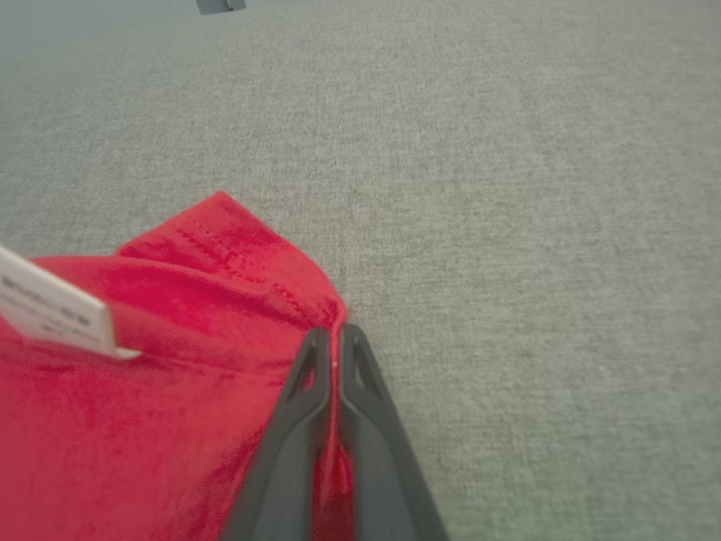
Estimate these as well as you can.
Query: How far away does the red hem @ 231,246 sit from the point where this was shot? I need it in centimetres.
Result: It's 11.4 centimetres away.
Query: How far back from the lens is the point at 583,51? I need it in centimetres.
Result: 16.8 centimetres.
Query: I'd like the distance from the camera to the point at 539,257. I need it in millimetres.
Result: Its depth is about 106 millimetres.
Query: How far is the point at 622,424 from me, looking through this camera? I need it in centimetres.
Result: That's 8.2 centimetres.
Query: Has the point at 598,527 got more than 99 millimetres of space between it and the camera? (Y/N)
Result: N.
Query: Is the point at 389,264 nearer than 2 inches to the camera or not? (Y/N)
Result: N.
